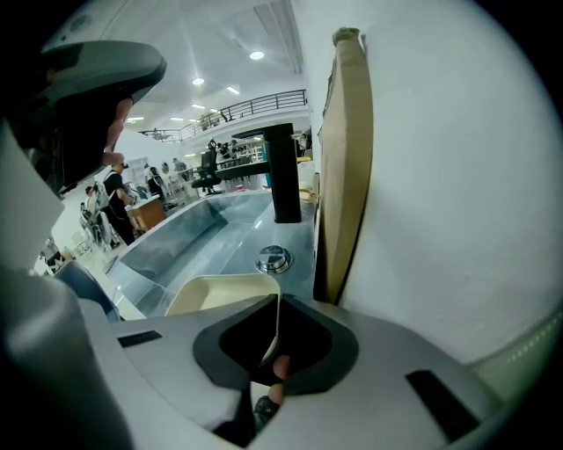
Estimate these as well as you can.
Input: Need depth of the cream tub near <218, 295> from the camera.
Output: It's 6.2 in away.
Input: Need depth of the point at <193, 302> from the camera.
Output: It's 5.7 in away.
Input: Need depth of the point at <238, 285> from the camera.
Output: It's 6.1 in away.
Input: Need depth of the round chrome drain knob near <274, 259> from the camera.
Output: It's 6.7 in away.
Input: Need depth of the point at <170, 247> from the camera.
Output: It's 15.0 in away.
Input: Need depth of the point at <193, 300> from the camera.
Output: It's 5.8 in away.
